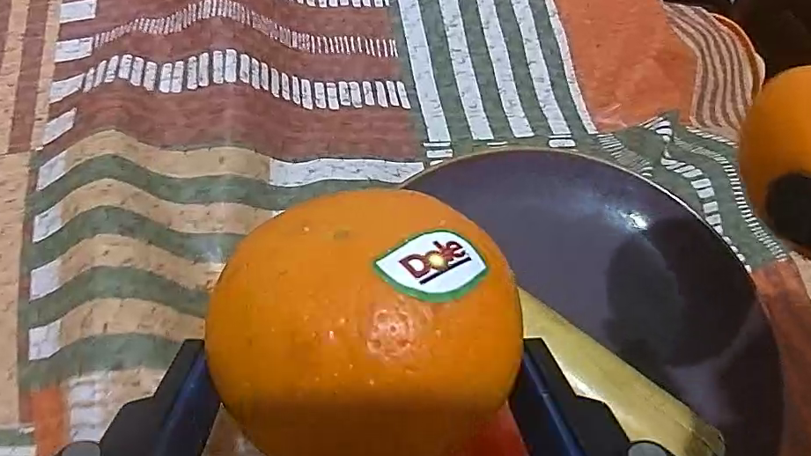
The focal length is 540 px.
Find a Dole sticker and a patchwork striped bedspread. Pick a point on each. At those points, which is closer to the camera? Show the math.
Dole sticker: pixel (433, 266), depth ≈ 9.1 cm
Patchwork striped bedspread: pixel (224, 63), depth ≈ 22.8 cm
Depths: 9.1 < 22.8
Closer to the camera: Dole sticker
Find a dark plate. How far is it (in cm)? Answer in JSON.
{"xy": [646, 247], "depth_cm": 21.3}
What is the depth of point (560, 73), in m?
0.299
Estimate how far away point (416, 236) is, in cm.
9.5
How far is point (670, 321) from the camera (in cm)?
19.7
